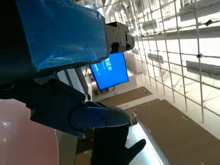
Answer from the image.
depth at the spot at pixel (24, 140): 9.9 inches
